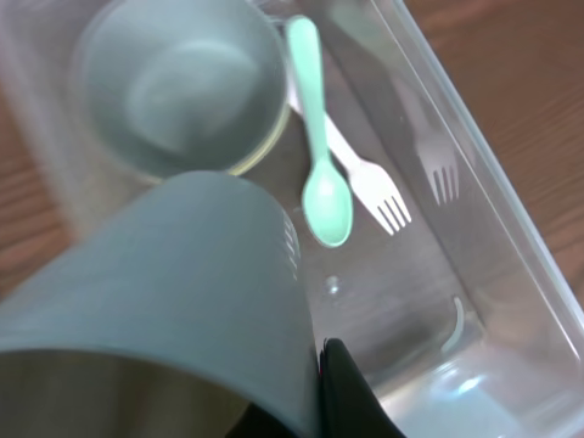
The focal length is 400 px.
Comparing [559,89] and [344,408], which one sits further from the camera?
[559,89]

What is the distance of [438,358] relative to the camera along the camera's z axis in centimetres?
26.2

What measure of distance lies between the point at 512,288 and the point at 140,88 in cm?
28.4

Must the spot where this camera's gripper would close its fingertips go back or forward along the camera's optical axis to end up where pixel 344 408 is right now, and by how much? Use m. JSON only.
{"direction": "back", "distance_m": 0.033}

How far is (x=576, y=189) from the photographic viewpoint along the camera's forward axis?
0.269m

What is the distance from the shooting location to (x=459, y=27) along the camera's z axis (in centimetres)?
28.1

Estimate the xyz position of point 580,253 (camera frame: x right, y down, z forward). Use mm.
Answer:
(201, 24, 265)

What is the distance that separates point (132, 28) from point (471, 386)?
31.5 centimetres

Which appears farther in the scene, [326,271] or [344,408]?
[326,271]

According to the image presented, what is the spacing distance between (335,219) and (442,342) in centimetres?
11.0

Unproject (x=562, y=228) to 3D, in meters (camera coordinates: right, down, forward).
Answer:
(0.189, 0.006, 0.267)

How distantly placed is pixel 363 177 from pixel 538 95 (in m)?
0.141

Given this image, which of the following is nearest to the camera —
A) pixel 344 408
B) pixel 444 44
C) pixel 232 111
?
pixel 344 408

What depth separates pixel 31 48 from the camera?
28.9 cm

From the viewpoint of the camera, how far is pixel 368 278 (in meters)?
0.267

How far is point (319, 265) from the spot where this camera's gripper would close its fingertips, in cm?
17.5

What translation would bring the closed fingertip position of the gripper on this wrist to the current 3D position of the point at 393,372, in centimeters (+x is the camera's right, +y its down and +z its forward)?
(6.6, 6.9, 16.7)

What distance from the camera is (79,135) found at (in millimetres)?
283

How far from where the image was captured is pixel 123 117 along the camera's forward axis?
252 mm

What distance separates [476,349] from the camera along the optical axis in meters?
0.261

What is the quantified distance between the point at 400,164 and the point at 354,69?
76mm

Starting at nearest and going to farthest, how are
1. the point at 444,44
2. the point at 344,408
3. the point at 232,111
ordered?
the point at 344,408, the point at 232,111, the point at 444,44

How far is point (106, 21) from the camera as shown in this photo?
228 millimetres

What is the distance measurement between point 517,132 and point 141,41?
26.1 centimetres

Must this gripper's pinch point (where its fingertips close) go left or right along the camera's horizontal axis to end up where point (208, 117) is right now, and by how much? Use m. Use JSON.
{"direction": "left", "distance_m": 0.057}

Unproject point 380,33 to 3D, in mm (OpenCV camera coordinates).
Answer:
(64, -134, 282)
